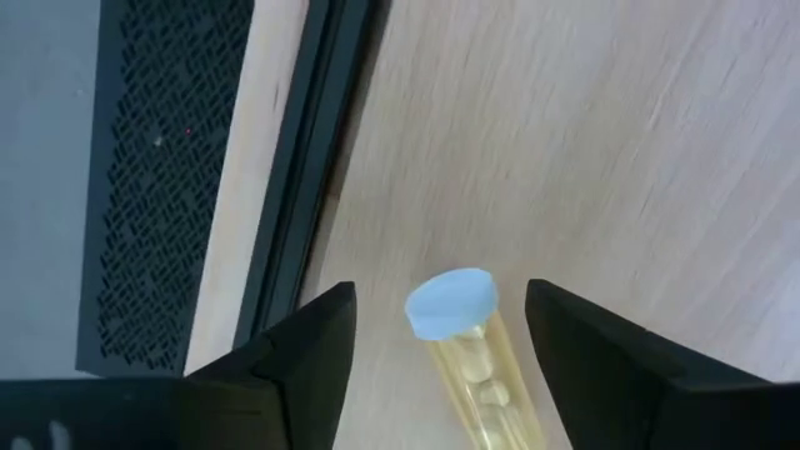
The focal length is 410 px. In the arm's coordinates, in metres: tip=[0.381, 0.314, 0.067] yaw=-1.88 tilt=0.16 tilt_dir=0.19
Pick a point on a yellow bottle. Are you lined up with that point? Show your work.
Yellow bottle: pixel (451, 305)
Spot straight below the gripper: (440, 275)
Gap right in the image ≈ 0.004 m
Gap up in the image ≈ -0.008 m
Image right, in the arm's axes = (cos(yaw), sin(yaw)) = (cos(-1.88), sin(-1.88)) = (-0.304, -0.953)
Image up, in the arm's axes = (-sin(yaw), cos(yaw)) = (0.953, -0.304)
Move = gap right · image right + gap up · image up = 0.004 · (-0.304, -0.953) + (-0.008) · (0.953, -0.304) = (-0.009, -0.001) m
Goal = tip + move = (0.381, 0.314) + (-0.009, -0.001) = (0.372, 0.313) m
Distance to move = √((-0.009)² + (-0.001)²) = 0.009 m
Lined up (within 0.02 m)? 0.009 < 0.02, so yes
